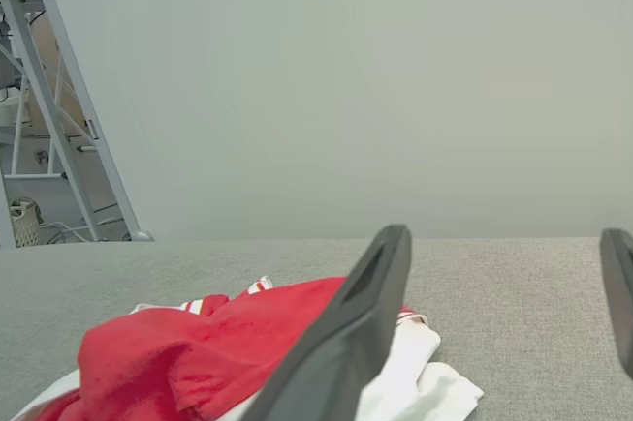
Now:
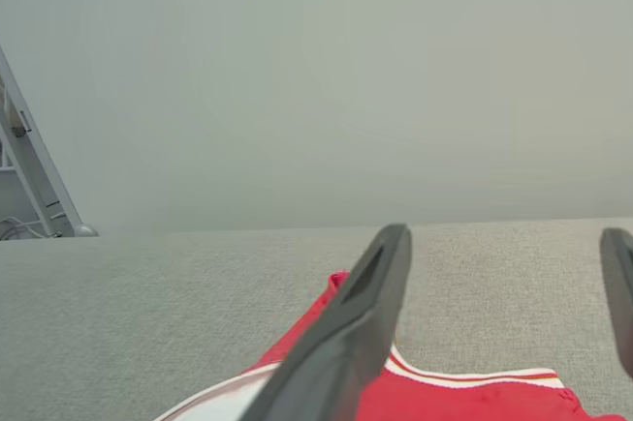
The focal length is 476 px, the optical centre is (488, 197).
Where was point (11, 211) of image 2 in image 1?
[57, 216]
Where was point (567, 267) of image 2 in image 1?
hidden
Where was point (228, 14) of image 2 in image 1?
[297, 34]
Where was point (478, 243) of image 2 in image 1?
[541, 257]
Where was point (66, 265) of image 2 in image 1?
[148, 267]
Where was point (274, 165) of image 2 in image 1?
[330, 178]
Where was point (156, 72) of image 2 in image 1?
[224, 87]
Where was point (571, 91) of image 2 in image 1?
[623, 113]
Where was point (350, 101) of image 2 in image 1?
[408, 118]
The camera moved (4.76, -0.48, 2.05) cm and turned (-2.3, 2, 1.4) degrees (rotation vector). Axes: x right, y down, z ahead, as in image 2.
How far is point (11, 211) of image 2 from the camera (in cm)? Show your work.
Match in image 1: (57, 216)
Lens distortion: too large to triangulate
Depth ≈ 153.0 cm
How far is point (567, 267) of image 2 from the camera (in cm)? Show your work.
Match in image 1: hidden, so can't triangulate
Depth ≈ 41.0 cm
